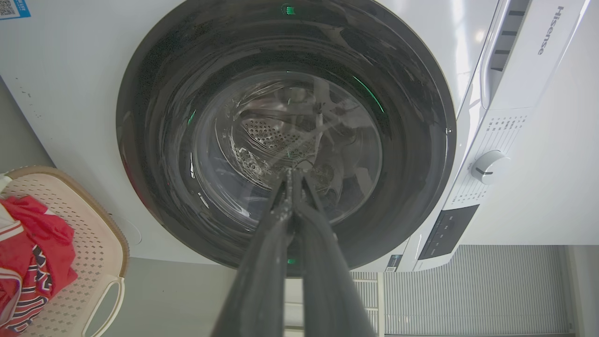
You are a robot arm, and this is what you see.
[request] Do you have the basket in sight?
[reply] Yes.
